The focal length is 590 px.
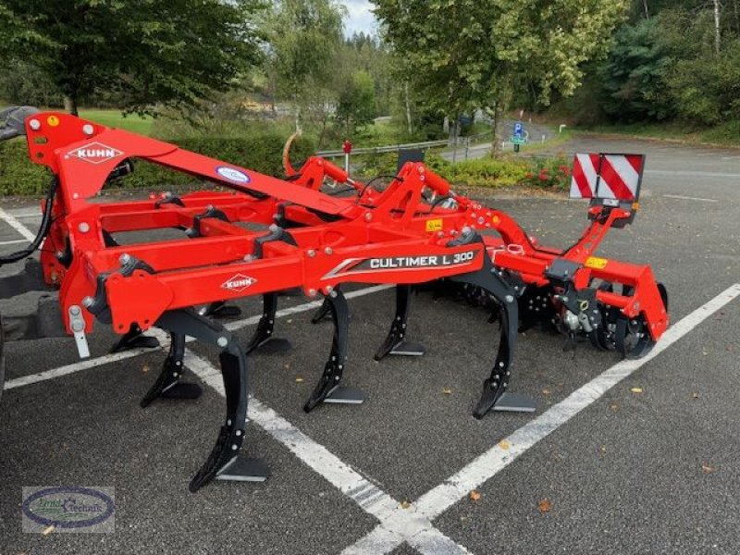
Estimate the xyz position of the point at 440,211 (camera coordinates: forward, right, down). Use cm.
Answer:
(522, 63, -59)

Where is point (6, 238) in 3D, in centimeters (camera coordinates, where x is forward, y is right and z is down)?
(879, -545, -59)

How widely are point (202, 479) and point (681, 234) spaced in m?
9.03

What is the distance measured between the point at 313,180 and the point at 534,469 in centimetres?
323

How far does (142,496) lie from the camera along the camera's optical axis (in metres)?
3.00

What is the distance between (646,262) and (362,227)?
5.27m

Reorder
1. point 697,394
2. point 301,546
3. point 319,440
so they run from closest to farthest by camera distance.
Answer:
point 301,546 < point 319,440 < point 697,394

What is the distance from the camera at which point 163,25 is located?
10961 millimetres

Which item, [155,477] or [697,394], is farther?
[697,394]

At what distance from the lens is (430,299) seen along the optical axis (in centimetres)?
620

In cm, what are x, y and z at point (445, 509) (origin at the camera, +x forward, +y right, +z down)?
(294, 38, 116)

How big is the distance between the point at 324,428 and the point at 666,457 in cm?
203

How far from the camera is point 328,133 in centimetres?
2577

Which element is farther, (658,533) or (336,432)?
(336,432)

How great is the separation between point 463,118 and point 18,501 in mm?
32985

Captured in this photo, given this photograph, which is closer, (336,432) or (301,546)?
(301,546)

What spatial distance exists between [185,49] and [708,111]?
3142 centimetres

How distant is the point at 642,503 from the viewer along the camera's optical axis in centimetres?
300

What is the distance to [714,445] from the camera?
11.6ft

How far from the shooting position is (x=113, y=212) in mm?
4555

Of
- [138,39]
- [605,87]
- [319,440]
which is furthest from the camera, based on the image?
[605,87]

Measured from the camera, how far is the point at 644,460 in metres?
3.38

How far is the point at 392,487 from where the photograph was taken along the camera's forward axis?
3.12m
